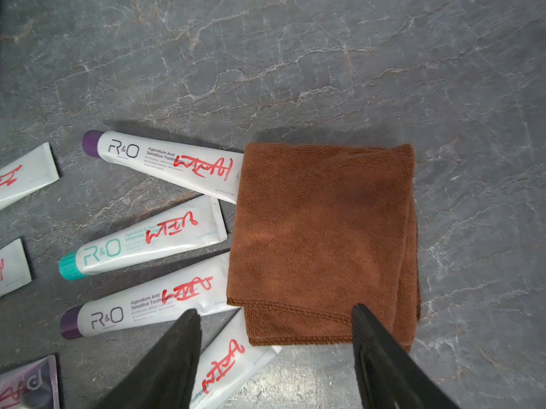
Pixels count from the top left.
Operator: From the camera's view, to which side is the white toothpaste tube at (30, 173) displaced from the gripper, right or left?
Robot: left
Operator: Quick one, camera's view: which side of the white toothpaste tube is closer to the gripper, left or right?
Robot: right
